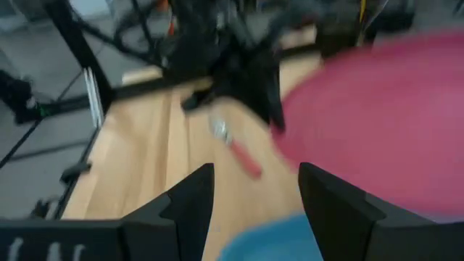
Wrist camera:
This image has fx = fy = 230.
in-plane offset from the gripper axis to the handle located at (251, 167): Right: 2.1 cm / down: 14.1 cm.
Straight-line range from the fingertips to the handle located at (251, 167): 29.4 cm.
